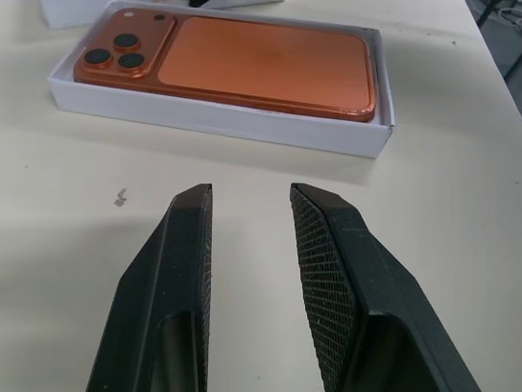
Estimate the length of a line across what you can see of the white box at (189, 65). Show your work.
Physical size ≈ 17.2 cm
Opposite edges: (74, 48), (391, 96)
Apparent size = sqrt((391 - 74)^2 + (96 - 48)^2) = 321 px
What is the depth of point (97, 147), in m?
0.186
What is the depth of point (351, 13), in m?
0.285
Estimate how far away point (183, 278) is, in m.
0.063
